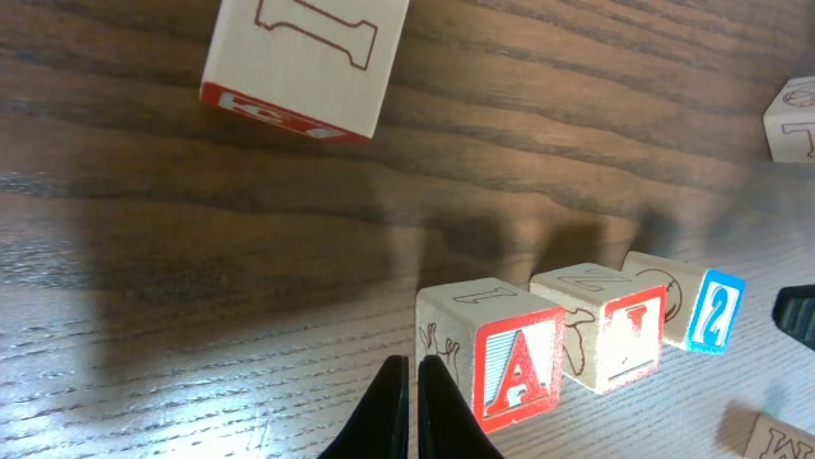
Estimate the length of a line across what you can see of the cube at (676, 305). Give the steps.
Physical size: about 2.8 cm
Edge pixels: (667, 342), (687, 265)
Size in pixels = sqrt((687 - 667)^2 + (342 - 265)^2) = 80 px
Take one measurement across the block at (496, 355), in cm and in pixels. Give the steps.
Physical size: about 4.0 cm
Edge pixels: (416, 353), (560, 357)
Size in pixels = sqrt((560 - 416)^2 + (357 - 353)^2) = 144 px
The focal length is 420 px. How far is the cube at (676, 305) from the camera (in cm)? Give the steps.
Depth = focal length * physical size / size in pixels = 420 * 2.8 / 80 = 14.7 cm
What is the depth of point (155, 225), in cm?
8.9
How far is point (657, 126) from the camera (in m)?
0.162
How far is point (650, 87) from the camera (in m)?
0.156
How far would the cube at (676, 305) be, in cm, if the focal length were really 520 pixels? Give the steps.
Depth = focal length * physical size / size in pixels = 520 * 2.8 / 80 = 18.2 cm
